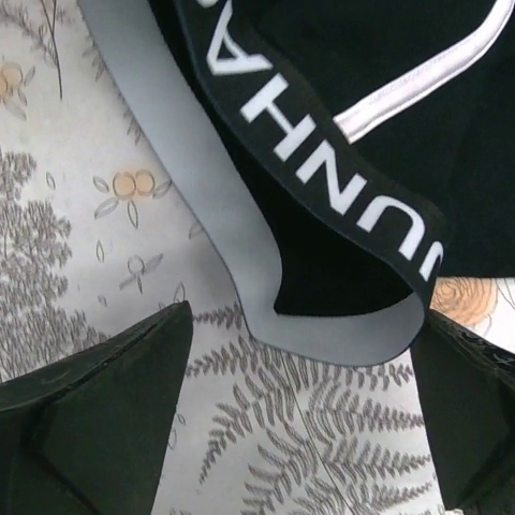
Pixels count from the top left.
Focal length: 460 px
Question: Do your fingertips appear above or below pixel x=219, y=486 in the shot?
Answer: above

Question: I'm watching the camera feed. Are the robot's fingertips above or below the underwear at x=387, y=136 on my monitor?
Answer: below

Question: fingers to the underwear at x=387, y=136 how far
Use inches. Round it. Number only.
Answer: 3

